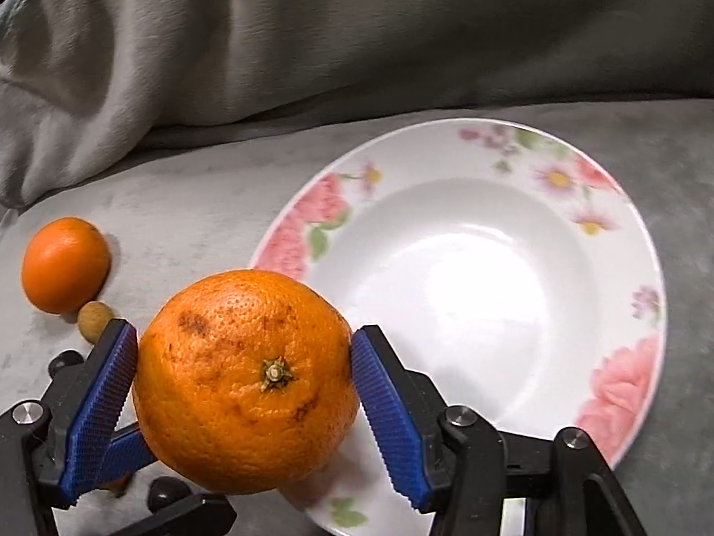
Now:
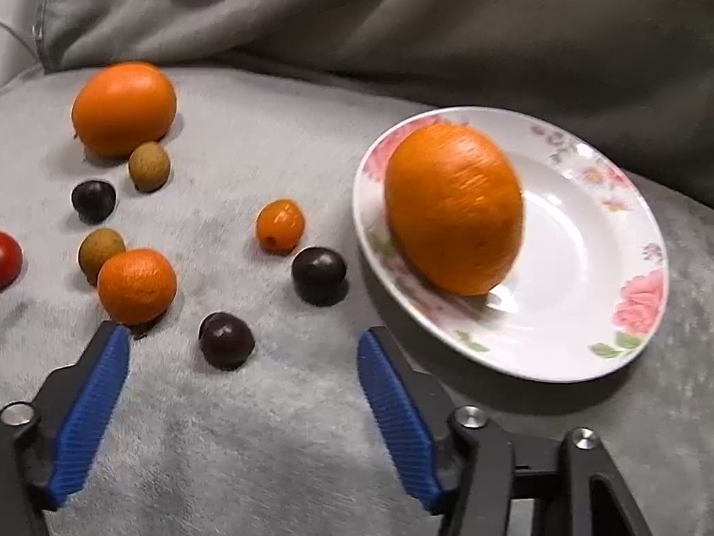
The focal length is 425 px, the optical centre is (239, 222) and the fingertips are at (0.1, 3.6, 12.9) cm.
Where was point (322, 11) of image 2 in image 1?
[184, 79]
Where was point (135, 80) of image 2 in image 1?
[61, 239]
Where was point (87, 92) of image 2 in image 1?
[27, 266]
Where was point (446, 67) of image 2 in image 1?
[341, 77]
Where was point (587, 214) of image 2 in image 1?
[556, 243]
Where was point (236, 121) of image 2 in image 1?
[161, 231]
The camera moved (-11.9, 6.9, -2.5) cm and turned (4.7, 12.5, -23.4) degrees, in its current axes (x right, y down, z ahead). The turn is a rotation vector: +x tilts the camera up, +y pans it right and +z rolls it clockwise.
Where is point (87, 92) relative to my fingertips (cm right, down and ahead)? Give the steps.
Match in image 1: (27, 266)
Lens distortion: too large to triangulate
Depth ~ 26.7 cm
Right of the camera ~ -10.3 cm
Down from the camera ~ -8.8 cm
Offset = (right, down, depth) - fingertips = (-10.3, -8.8, 26.7) - (0.1, 3.6, 12.9) = (-10.4, -12.4, 13.8) cm
Between the fingers? no
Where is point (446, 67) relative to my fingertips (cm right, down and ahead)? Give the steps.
Match in image 1: (341, 77)
Lens distortion: too large to triangulate
Depth ~ 26.9 cm
Right of the camera ~ 15.1 cm
Down from the camera ~ -11.3 cm
Offset = (right, down, depth) - fingertips = (15.1, -11.3, 26.9) - (0.1, 3.6, 12.9) = (15.0, -14.9, 14.0) cm
Between the fingers? no
